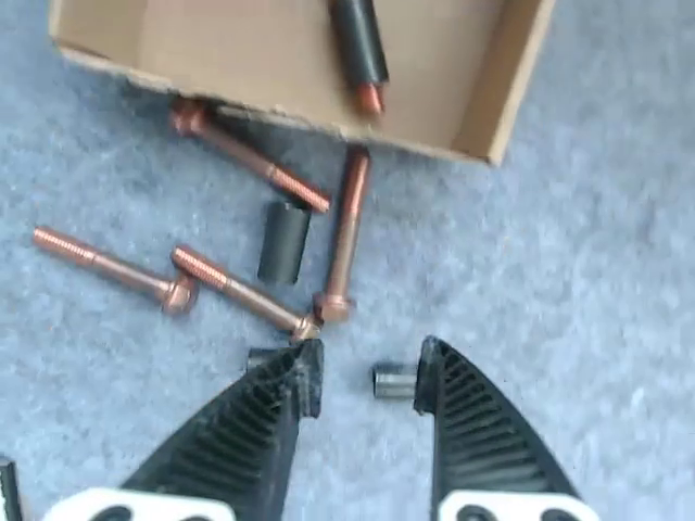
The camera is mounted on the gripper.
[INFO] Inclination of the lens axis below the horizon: 77 degrees
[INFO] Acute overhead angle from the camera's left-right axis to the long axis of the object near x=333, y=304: 83 degrees
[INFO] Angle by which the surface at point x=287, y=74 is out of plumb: 88 degrees
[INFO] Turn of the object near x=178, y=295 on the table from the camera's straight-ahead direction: 75 degrees
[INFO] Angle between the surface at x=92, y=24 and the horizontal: 88 degrees
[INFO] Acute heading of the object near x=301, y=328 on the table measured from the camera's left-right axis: 27 degrees
